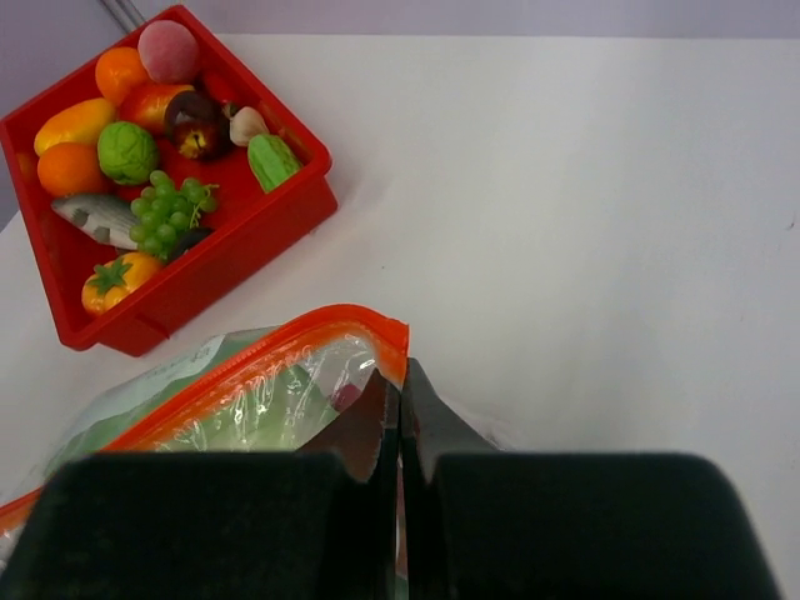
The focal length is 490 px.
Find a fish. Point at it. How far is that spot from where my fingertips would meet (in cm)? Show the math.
Where the fingertips would meet: pixel (399, 369), depth ~ 14.9 cm
Fish: pixel (104, 218), depth ~ 54.5 cm
Forward = object depth - fingertip depth = 54.5 - 14.9 = 39.6 cm
Right of the fingertips ~ -33.6 cm
Down from the fingertips ~ -11.8 cm
Straight-line distance = sqrt(forward**2 + right**2 + down**2) = sqrt(39.6**2 + (-33.6)**2 + (-11.8)**2) = 53.3 cm
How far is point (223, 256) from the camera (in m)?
0.458
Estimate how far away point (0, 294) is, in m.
0.597
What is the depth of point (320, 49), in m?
0.664
